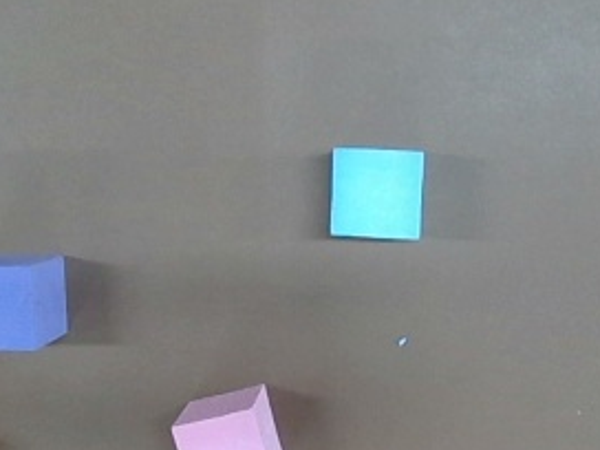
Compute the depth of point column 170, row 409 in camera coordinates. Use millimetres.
about 666 mm
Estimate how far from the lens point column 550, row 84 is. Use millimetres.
about 605 mm
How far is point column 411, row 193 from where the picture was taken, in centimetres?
about 56.8 cm
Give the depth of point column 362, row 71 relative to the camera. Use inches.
about 24.5 in
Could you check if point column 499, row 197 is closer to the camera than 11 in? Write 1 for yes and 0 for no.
0
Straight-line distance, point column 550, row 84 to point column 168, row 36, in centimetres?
about 27.5 cm
